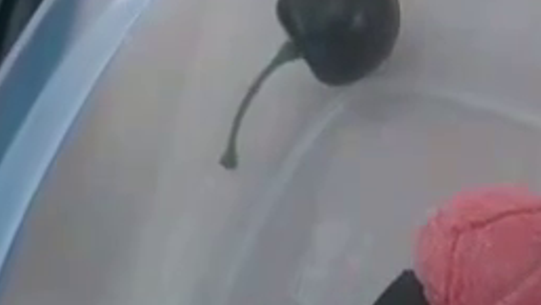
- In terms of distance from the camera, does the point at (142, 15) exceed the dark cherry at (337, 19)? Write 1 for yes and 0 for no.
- 1
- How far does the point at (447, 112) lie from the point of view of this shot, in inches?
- Somewhere near 5.9 in.
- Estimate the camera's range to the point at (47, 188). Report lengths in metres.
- About 0.199 m.
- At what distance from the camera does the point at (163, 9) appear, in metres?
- It's about 0.199 m away.
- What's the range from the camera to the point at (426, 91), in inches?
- Depth: 6.1 in.
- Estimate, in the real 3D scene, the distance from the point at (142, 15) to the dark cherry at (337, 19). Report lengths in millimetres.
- approx 79 mm
